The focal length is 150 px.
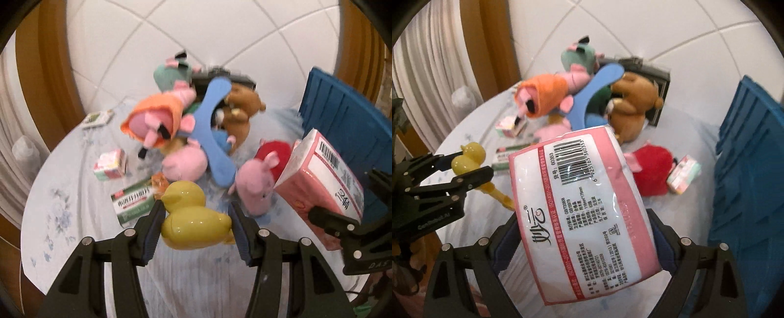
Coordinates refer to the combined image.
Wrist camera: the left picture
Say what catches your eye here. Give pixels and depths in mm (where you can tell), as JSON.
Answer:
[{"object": "pale flowered cloth", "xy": [61, 195]}, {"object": "small pastel box", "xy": [110, 165], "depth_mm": 349}, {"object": "yellow duck-shaped clamp toy", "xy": [194, 215], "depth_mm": 101}, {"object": "blue crate", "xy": [343, 117]}, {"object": "green-and-white medicine box", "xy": [133, 203], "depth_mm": 305}]

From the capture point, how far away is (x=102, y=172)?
1.115ft

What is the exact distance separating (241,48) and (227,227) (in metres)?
0.71

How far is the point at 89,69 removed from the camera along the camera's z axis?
0.51 m

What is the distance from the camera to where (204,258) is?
24.8cm

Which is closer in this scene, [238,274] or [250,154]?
[238,274]

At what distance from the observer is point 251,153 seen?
0.44 meters

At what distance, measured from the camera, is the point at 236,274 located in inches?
8.57

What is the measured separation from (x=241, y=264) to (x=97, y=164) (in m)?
0.42

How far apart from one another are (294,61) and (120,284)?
0.90m

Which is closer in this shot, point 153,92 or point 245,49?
point 245,49

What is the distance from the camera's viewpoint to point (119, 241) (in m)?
0.07

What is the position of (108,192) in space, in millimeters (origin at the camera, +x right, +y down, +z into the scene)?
(-229, 72, 345)

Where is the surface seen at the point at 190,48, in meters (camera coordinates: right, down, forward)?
(-0.025, -0.506, 0.508)

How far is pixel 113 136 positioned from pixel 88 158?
0.436 ft

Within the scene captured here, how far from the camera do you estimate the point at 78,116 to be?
61.2 cm

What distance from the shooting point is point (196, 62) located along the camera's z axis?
21.98 inches

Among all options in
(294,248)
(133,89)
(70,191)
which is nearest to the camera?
(294,248)
